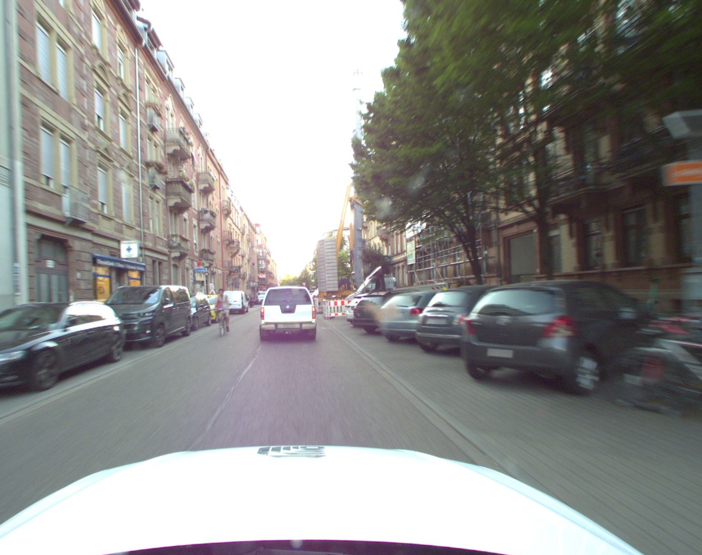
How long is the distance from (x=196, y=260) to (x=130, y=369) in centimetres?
2663

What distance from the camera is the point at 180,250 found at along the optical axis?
25.7 meters

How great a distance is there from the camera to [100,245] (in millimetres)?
15694

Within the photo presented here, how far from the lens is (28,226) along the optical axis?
10921 millimetres

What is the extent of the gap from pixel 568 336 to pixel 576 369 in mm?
438

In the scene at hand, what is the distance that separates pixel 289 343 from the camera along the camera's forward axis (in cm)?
1194

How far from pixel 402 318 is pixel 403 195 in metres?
5.01

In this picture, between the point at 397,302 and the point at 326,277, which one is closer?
the point at 397,302

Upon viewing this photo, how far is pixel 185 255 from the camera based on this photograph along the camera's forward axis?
1095 inches

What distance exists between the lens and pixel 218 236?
143 ft

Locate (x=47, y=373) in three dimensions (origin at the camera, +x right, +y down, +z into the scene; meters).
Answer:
(-4.95, 1.54, 5.92)

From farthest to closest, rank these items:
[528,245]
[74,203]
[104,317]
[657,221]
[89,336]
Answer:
[528,245] > [657,221] > [74,203] > [104,317] > [89,336]

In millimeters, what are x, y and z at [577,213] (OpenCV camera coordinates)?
(9031, -2557, 18678)

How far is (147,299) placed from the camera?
44.9 feet

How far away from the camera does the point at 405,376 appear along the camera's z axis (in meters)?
7.21

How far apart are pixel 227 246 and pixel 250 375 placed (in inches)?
1743

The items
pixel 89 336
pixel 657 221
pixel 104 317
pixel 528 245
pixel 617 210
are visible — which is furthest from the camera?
pixel 528 245

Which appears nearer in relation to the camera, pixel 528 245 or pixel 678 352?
pixel 678 352

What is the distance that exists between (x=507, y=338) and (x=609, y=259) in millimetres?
13190

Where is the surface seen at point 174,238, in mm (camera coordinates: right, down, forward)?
(-12220, -2670, 26614)

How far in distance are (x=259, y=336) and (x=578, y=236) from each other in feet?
45.2

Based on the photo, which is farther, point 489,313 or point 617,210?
point 617,210

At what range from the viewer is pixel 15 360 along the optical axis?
5.36 meters
